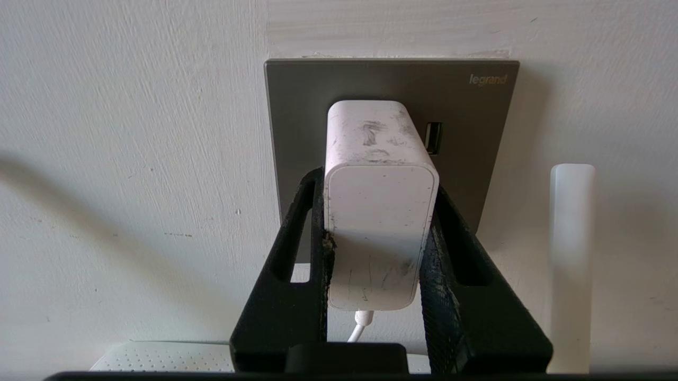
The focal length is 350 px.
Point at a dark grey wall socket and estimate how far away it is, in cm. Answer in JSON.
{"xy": [391, 84], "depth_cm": 11.8}
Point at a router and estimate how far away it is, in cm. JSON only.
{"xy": [159, 357], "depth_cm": 19.0}
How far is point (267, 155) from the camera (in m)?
0.140
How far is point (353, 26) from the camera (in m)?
0.116
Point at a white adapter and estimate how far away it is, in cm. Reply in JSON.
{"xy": [380, 211], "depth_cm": 9.6}
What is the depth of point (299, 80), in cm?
11.7
